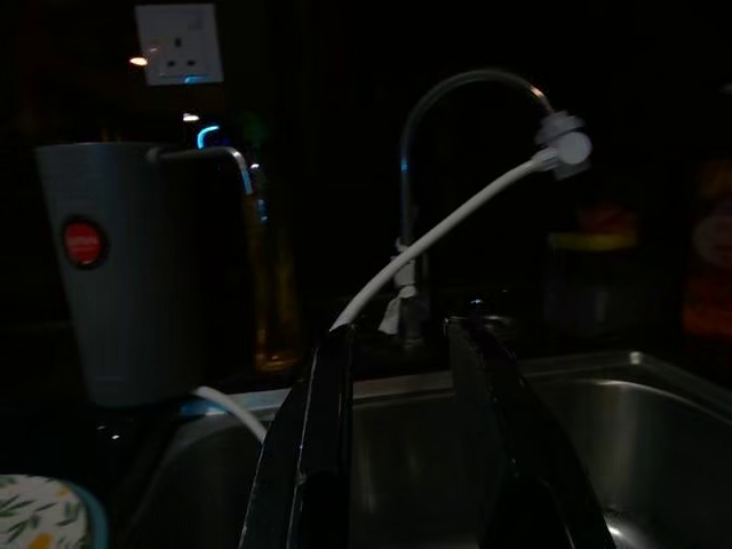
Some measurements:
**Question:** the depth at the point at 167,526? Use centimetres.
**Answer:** 35.3 cm

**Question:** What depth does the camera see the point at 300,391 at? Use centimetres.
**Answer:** 8.0 cm

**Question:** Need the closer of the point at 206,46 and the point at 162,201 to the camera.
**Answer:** The point at 162,201

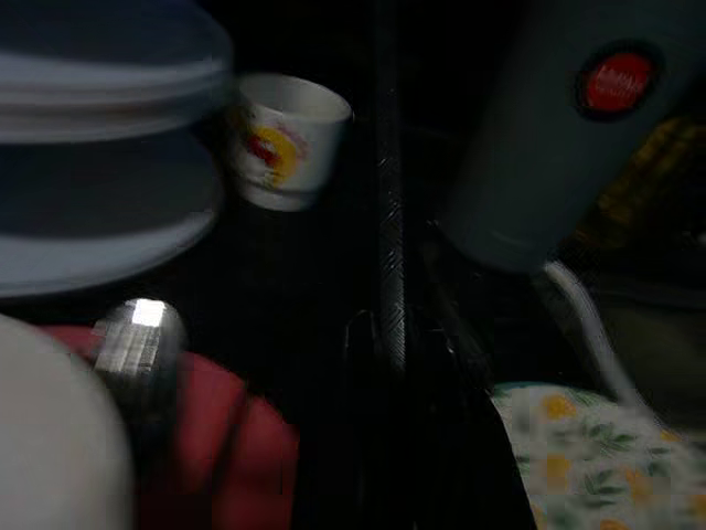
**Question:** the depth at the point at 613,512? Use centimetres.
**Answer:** 20.6 cm

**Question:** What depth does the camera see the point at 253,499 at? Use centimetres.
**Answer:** 17.5 cm

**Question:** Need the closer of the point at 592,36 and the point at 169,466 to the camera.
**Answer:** The point at 169,466

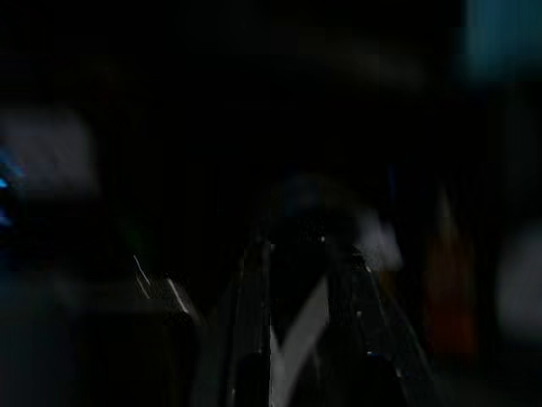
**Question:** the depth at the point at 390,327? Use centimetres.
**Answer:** 7.3 cm

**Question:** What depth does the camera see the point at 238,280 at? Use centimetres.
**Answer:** 8.4 cm

